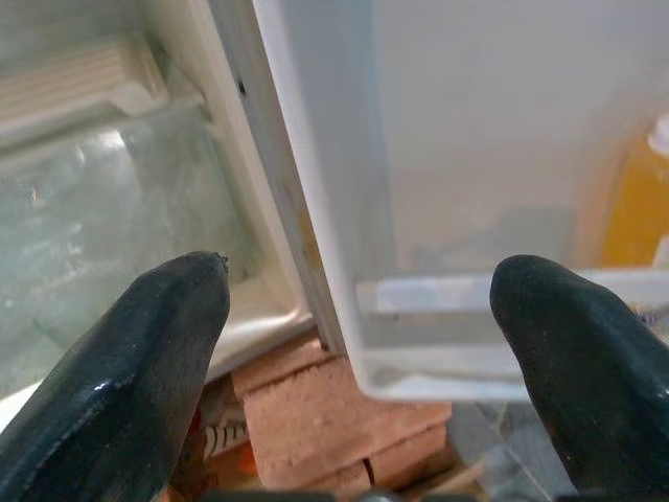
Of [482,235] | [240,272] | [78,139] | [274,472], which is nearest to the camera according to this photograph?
[482,235]

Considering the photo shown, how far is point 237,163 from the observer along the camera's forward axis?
38.8cm

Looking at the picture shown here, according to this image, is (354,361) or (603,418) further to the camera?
(354,361)

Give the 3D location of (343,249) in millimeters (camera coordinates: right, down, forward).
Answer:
(4, -2, 248)

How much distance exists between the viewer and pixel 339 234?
240 mm

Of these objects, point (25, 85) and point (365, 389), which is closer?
point (365, 389)

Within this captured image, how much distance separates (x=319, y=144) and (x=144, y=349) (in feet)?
0.53

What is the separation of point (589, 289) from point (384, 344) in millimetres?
235

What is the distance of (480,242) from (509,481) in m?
0.40

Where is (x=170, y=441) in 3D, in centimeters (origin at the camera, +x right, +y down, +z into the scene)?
(-2.9, 3.3, 7.3)

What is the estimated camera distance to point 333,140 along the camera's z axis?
21.9 cm

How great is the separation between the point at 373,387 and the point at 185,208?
262 mm

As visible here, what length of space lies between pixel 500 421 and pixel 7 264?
2.029 feet

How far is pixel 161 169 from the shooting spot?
0.40 meters

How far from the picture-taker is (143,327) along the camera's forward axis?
0.06 metres

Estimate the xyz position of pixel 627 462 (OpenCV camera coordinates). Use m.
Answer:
(0.042, 0.030, 0.061)

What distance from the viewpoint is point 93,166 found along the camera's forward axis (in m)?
0.37

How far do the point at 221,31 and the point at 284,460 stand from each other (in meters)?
0.37

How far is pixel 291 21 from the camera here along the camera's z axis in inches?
6.66

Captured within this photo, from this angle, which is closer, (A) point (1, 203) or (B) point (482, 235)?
(B) point (482, 235)

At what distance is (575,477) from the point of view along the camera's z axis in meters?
0.07

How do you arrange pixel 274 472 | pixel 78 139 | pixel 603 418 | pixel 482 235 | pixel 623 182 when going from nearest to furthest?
pixel 603 418 < pixel 623 182 < pixel 482 235 < pixel 78 139 < pixel 274 472

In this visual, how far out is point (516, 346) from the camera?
3.68 inches
